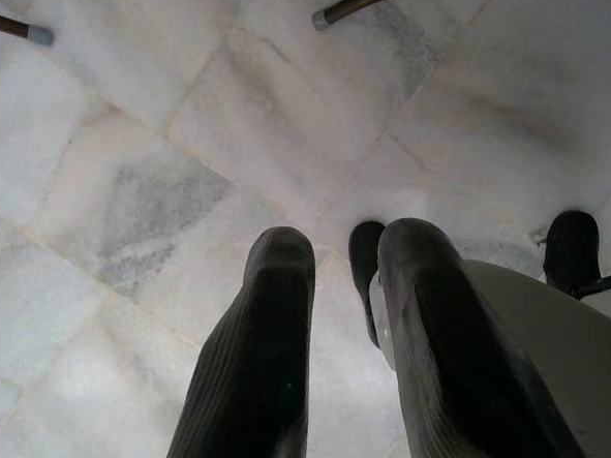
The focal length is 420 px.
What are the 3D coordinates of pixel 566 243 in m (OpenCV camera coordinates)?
(0.385, 0.021, 0.605)

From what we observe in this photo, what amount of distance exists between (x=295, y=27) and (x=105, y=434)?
73.5 centimetres

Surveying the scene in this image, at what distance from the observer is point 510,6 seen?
2.023 feet

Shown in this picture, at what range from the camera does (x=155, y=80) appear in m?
0.667

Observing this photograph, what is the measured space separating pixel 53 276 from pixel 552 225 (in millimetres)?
803

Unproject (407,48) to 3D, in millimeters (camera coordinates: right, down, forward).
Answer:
(156, -277, 633)

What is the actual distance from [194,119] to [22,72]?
29.2cm

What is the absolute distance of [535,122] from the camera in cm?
62.8

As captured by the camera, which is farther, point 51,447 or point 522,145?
point 51,447

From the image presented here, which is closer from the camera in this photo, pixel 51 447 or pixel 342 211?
pixel 342 211

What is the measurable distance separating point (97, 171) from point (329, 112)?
0.383m

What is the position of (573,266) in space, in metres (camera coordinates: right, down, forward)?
(0.381, 0.053, 0.584)

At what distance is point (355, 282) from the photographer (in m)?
0.650

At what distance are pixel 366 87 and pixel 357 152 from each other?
3.98 inches

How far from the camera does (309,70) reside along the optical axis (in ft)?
2.125

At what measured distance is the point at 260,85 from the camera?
65.5 cm

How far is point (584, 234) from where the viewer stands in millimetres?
605

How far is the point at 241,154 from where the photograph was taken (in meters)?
0.663

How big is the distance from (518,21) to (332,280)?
48.6 cm

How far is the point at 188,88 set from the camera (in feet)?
2.177
